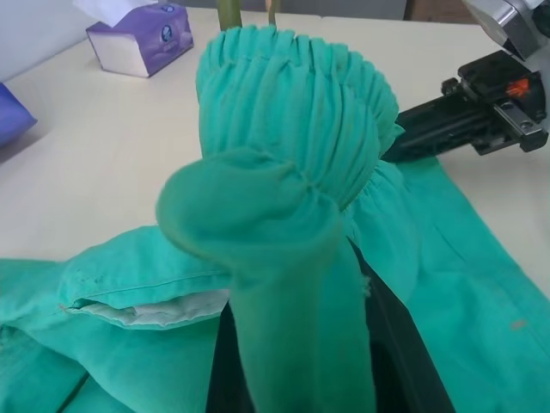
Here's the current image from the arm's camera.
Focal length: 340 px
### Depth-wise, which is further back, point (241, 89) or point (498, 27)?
Point (498, 27)

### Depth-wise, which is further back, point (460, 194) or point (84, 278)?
Point (460, 194)

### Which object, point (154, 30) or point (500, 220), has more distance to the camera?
Point (154, 30)

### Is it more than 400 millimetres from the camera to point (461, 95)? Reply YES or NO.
NO

